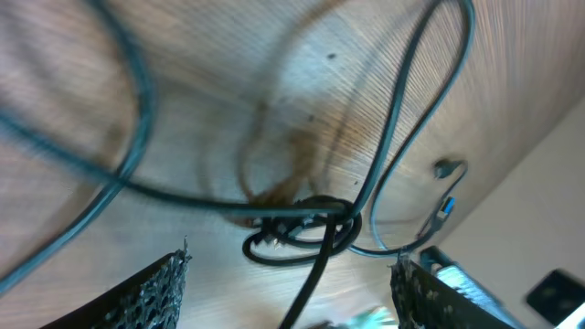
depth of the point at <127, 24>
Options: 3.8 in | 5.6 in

3.8 in

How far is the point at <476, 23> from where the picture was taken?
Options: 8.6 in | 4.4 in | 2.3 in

8.6 in

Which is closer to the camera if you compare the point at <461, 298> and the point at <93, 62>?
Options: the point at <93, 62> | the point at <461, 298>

the point at <461, 298>

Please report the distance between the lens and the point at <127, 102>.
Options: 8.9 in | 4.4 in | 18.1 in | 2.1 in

4.4 in

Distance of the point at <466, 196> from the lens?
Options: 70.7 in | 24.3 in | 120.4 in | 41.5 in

24.3 in

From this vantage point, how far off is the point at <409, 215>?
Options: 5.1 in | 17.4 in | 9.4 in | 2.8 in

17.4 in

